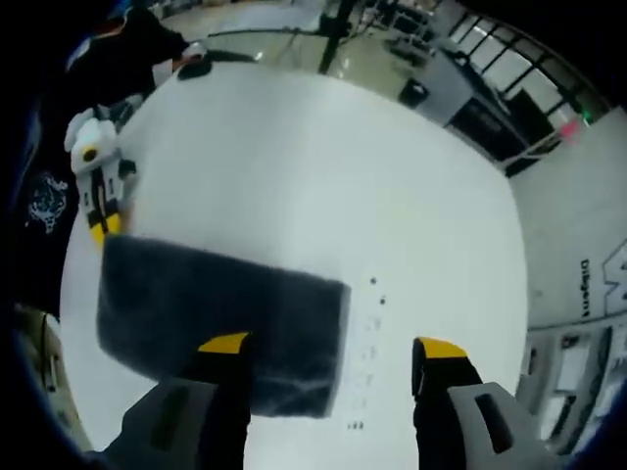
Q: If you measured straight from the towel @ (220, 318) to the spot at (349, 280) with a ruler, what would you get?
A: 6.7 in
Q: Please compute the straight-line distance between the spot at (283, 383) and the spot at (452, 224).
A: 15.8 in
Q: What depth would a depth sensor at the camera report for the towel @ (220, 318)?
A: 8.1 in
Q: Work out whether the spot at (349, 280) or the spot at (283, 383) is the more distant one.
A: the spot at (349, 280)
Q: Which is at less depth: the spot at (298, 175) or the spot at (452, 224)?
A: the spot at (298, 175)
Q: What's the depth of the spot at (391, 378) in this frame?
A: 9.9 in
